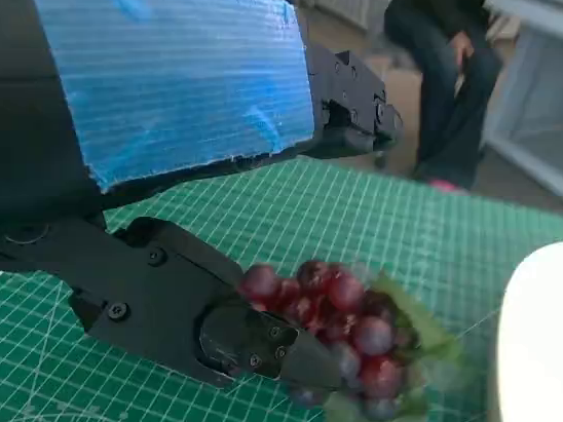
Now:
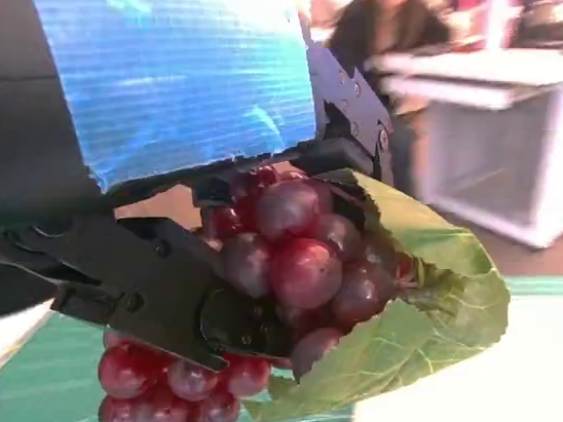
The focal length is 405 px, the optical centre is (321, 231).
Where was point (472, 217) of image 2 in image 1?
[529, 168]
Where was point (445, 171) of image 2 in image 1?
[516, 112]
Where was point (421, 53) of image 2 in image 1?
out of view
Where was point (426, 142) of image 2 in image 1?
[506, 74]
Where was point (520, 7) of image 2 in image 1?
out of view
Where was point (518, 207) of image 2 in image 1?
out of view
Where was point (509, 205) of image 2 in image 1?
out of view
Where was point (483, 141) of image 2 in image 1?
out of view
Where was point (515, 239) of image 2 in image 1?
out of view
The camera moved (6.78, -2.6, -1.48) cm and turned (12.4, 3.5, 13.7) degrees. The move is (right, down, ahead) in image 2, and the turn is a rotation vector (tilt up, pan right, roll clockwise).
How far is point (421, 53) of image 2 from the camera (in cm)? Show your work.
Match in image 1: out of view, so can't triangulate
Depth ~ 161.1 cm
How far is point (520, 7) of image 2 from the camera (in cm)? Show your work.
Match in image 1: out of view, so can't triangulate
Depth ~ 172.2 cm
